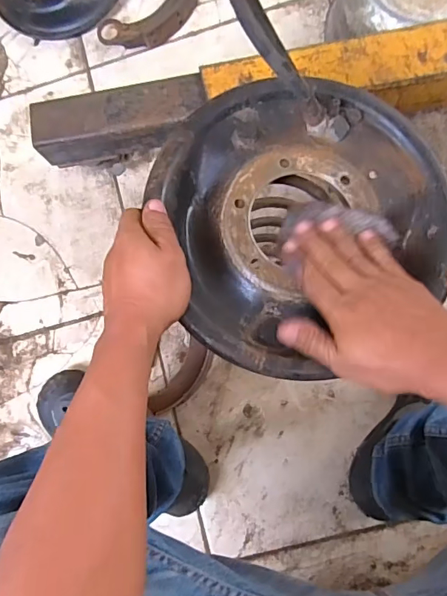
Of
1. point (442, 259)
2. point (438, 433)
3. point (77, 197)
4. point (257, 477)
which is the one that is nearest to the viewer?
point (442, 259)

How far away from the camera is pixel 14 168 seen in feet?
2.59

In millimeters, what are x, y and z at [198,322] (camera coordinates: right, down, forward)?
(-21, 20, 387)

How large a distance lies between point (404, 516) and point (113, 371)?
428 mm

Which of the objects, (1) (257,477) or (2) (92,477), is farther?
(1) (257,477)

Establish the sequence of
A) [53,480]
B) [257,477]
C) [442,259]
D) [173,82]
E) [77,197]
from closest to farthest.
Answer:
[53,480] < [442,259] < [173,82] < [257,477] < [77,197]

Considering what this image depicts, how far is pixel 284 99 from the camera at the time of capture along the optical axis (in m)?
0.44

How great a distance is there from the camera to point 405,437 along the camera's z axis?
538 millimetres

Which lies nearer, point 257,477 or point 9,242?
point 257,477

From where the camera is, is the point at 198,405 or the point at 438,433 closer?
the point at 438,433

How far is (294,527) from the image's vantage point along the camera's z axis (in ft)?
2.19

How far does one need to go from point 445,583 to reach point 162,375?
46.5 centimetres

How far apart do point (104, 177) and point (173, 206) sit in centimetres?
39.7

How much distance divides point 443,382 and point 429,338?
1.22 inches

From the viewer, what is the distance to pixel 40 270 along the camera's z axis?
0.76 m

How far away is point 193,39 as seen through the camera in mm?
778

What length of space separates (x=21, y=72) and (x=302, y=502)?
2.703 ft

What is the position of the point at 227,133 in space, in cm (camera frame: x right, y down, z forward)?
(0.3, -14.8, 43.7)

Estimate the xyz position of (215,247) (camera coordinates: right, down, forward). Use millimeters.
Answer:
(-8, -44, 425)

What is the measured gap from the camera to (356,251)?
401 mm

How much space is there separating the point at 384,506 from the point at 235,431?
0.749 ft

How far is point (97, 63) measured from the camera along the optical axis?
0.80m

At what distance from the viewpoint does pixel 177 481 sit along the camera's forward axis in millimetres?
577
